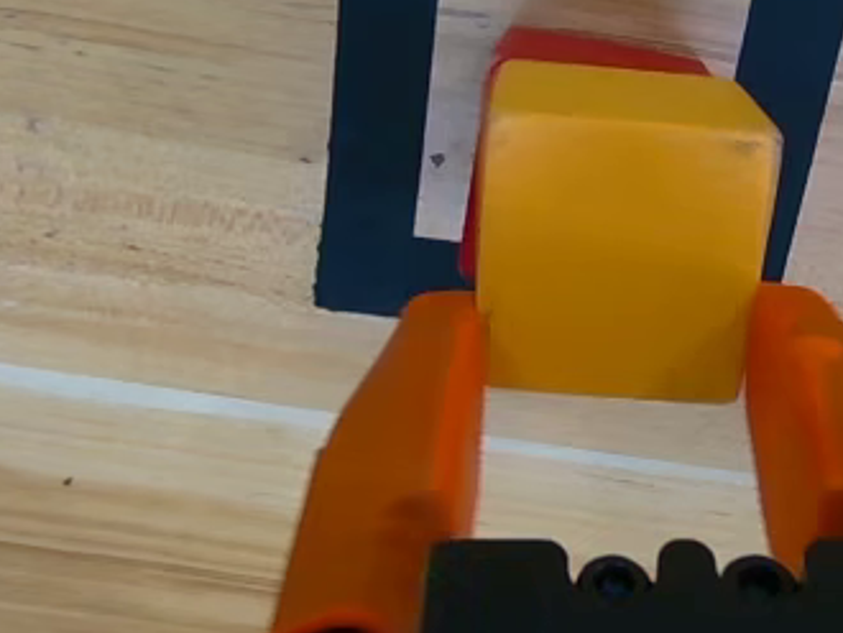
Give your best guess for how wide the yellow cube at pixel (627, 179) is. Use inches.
1.6 inches or so.
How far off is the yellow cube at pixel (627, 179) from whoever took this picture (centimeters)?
13.8 centimeters or so.
